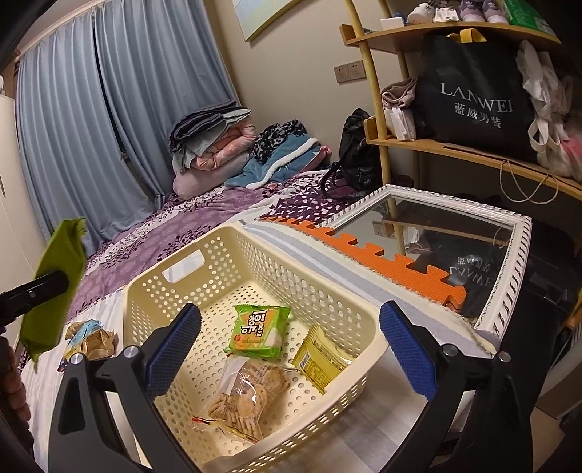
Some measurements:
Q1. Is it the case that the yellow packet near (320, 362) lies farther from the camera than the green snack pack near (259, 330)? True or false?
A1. false

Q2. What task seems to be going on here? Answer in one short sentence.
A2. Packets are being moved into or out of a cream-coloured basket on a bed.

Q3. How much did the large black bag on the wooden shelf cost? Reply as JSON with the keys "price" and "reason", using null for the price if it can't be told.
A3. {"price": null, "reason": "The photo doesn't show what the bag cost."}

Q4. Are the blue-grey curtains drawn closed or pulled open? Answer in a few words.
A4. Drawn closed

